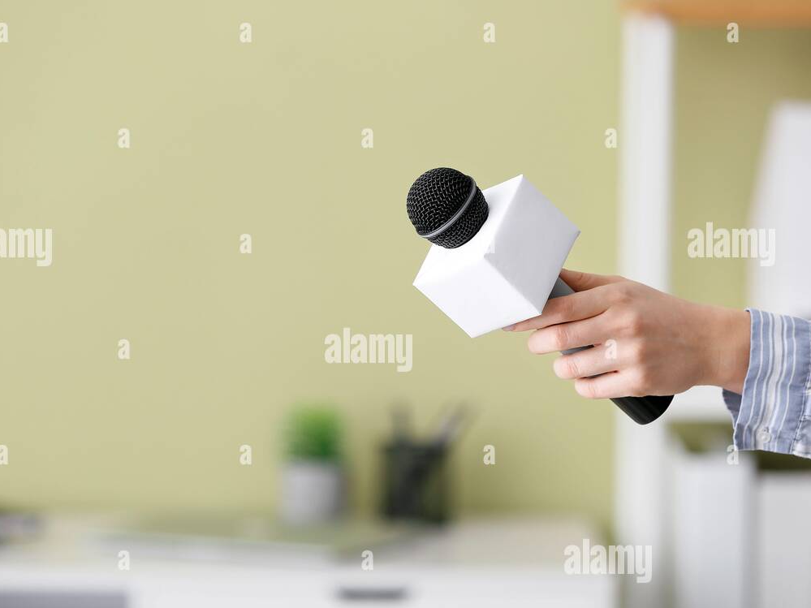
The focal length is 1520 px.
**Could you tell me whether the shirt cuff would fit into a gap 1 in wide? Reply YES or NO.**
NO

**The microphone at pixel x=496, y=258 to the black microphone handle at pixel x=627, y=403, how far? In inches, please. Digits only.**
6.5

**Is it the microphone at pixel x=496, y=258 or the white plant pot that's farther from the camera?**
white plant pot

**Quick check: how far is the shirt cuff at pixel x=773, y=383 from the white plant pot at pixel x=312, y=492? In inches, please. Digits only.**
39.3

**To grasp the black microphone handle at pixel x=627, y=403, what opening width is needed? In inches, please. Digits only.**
1.6

